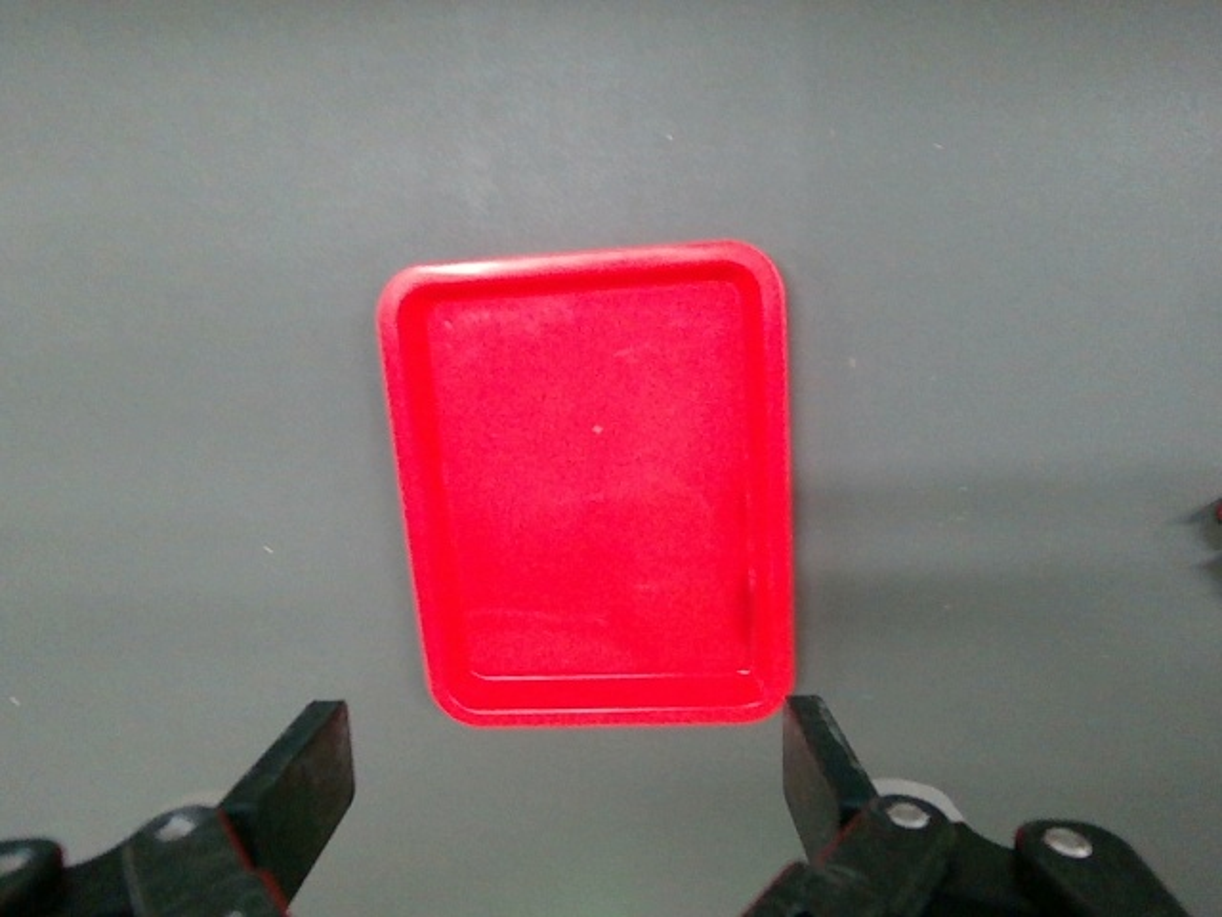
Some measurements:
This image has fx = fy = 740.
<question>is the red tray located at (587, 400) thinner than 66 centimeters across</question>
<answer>yes</answer>
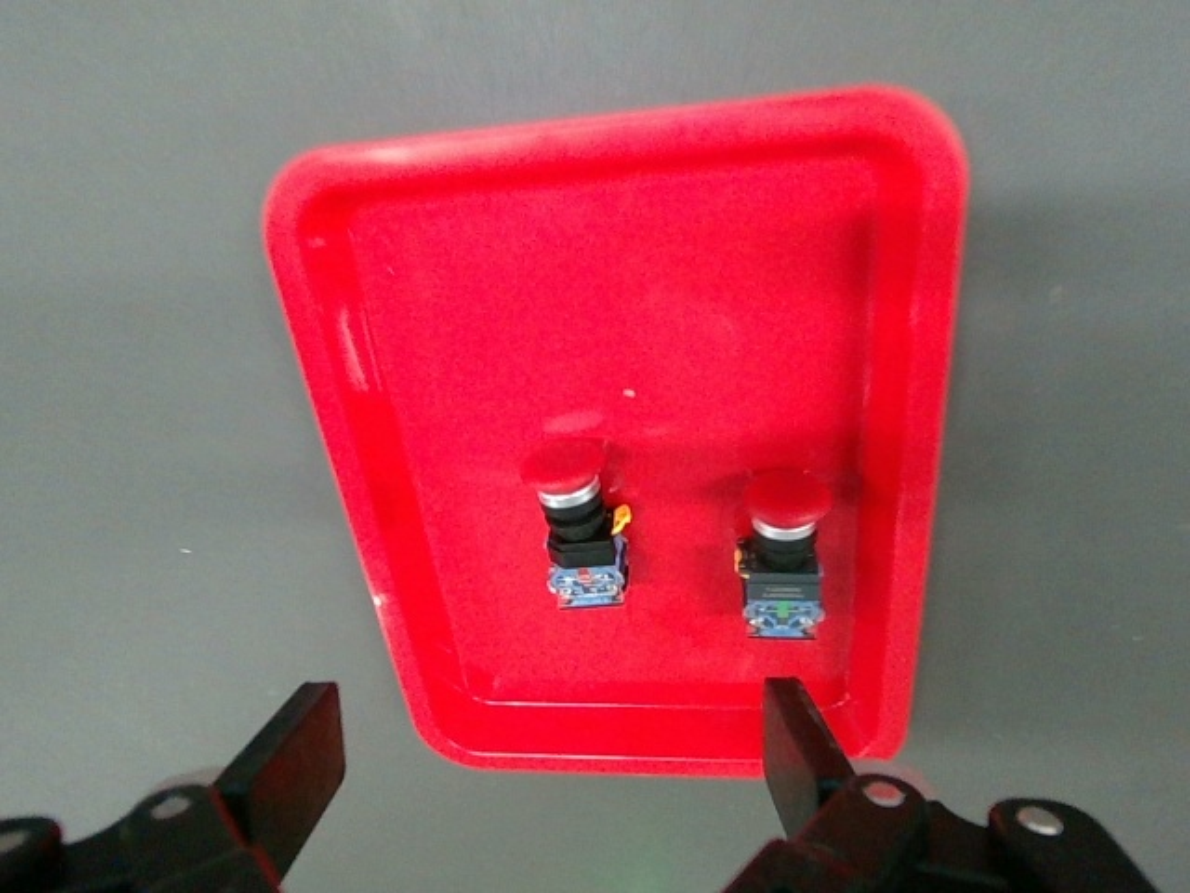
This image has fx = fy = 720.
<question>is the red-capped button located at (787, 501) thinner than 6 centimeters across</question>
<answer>yes</answer>
